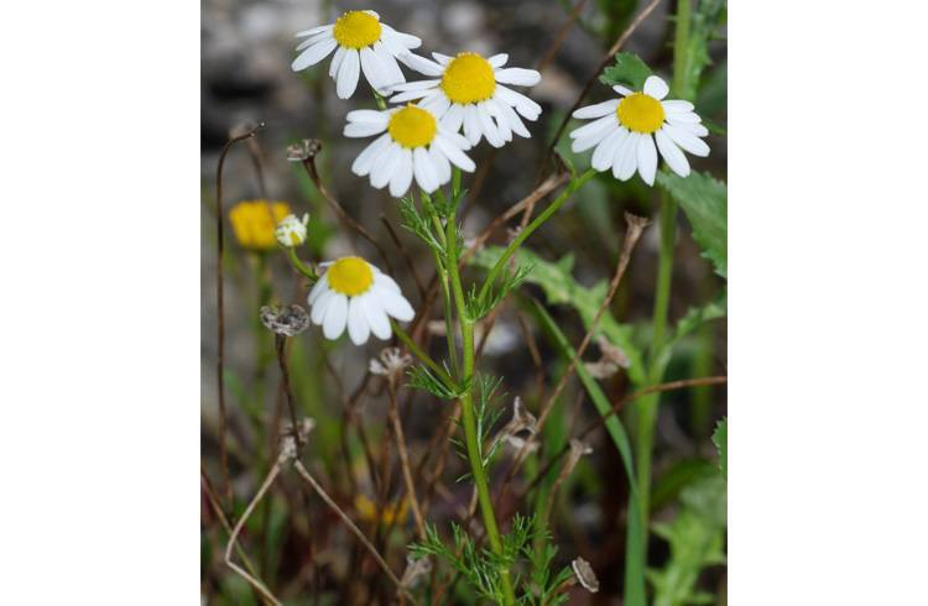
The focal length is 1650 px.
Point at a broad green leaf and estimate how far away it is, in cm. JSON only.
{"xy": [574, 298], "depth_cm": 34.9}
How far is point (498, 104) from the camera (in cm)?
25.7
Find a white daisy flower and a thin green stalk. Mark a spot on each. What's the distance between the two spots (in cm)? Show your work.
White daisy flower: pixel (473, 94), depth ~ 25.5 cm
Thin green stalk: pixel (532, 229), depth ~ 25.5 cm
Offset across the image ~ 2.3 cm
Depth offset = 25.5 - 25.5 = 0.0 cm
Distance = sqrt(offset across the image**2 + depth offset**2) = sqrt(2.3**2 + 0.0**2) = 2.3 cm
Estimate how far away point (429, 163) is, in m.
0.24
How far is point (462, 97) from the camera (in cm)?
25.4
